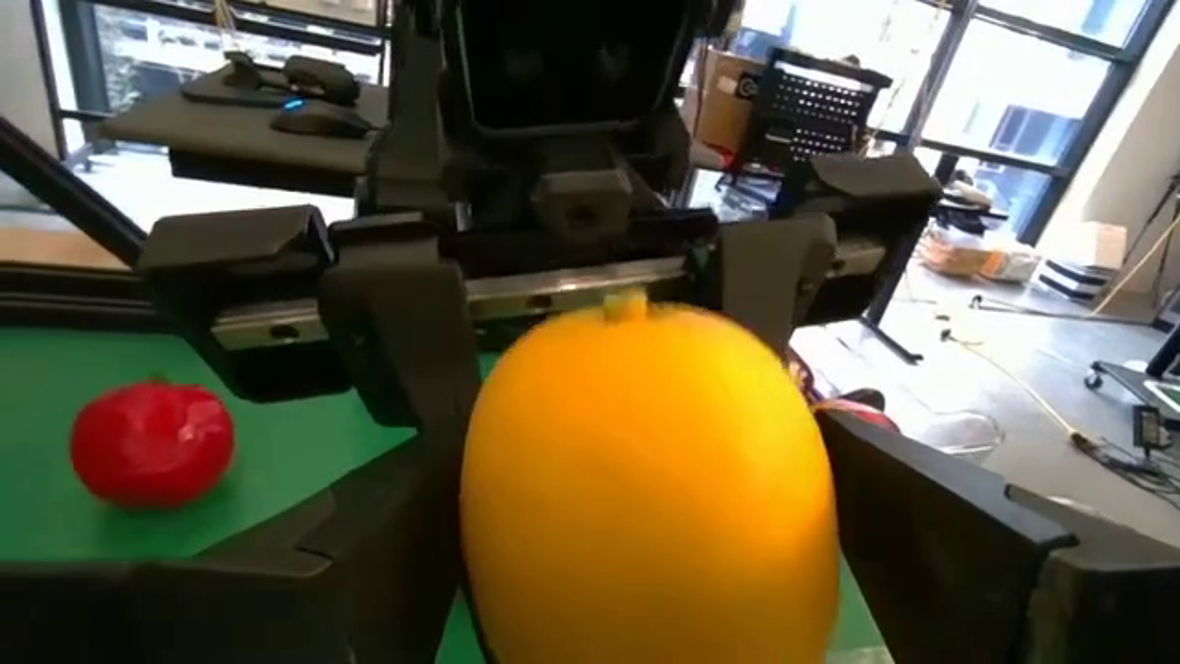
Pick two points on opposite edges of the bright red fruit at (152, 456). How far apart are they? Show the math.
Actual size ≈ 6.2 cm
Opposite edges: (152, 382), (152, 506)
Size in pixels = 506 - 382 = 124 px
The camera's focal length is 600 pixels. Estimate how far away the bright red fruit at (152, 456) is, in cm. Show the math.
Depth = focal length × actual size / size in pixels = 600 × 6.2 / 124 = 30.0 cm
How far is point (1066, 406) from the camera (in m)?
2.928
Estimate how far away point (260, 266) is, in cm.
12.6
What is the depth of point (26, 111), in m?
2.487
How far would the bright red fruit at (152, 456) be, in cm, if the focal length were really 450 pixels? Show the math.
Depth = focal length × actual size / size in pixels = 450 × 6.2 / 124 = 22.5 cm
